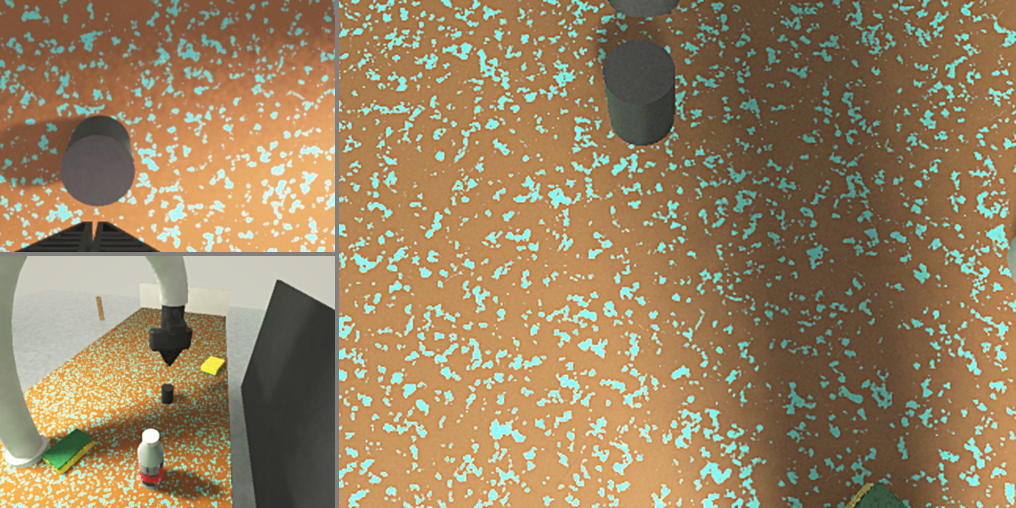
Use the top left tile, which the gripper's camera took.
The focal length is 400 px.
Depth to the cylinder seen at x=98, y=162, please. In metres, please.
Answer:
0.228 metres
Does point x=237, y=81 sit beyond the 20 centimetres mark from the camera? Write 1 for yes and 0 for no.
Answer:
1
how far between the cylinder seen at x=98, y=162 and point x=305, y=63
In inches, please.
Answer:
6.4 inches
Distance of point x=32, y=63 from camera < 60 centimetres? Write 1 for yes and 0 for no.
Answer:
1
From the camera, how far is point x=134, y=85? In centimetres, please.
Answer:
28.1 centimetres
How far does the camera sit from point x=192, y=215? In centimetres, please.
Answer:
30.8 centimetres
